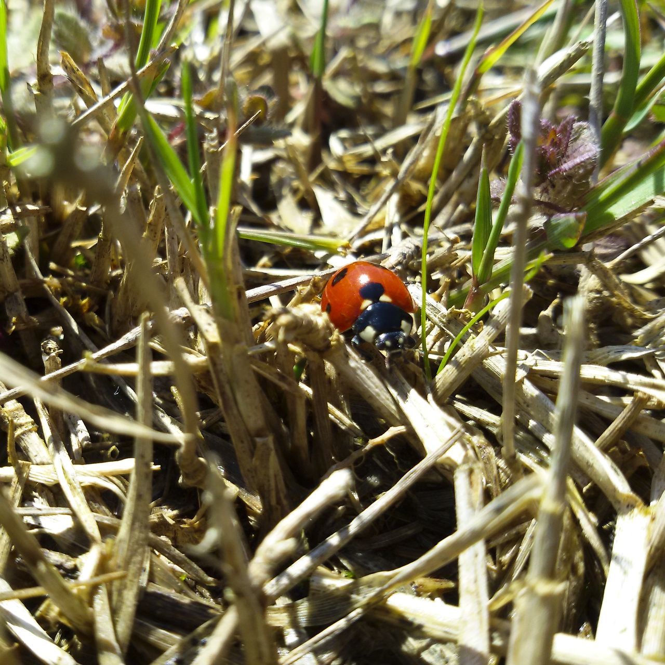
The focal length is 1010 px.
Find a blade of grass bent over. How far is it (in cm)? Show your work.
Position in the image: (434, 185)
Endpoints: (425, 376), (479, 7)
Span in the image = sqrt((479 - 425)^2 + (376 - 7)^2) = 373 px
True span: about 2.3 cm
Depth = focal length * true span / span in the image = 1010 * 2.3 / 373 = 6.2 cm
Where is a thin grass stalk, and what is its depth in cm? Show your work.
Position in the image: (520, 256)
Endpoints: (507, 459), (533, 68)
Span in the image = sqrt((533 - 507)^2 + (459 - 68)^2) = 392 px
True span: about 1.9 cm
Depth = focal length * true span / span in the image = 1010 * 1.9 / 392 = 4.9 cm
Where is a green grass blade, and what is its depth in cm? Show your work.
Position in the image: (224, 216)
Endpoints: (218, 314), (232, 80)
Span in the image = sqrt((232 - 218)^2 + (314 - 80)^2) = 234 px
True span: about 1.2 cm
Depth = focal length * true span / span in the image = 1010 * 1.2 / 234 = 5.2 cm
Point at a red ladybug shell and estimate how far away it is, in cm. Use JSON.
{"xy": [361, 292], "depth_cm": 7.0}
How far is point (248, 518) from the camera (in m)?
0.061
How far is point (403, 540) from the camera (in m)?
0.061
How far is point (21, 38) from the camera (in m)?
0.084
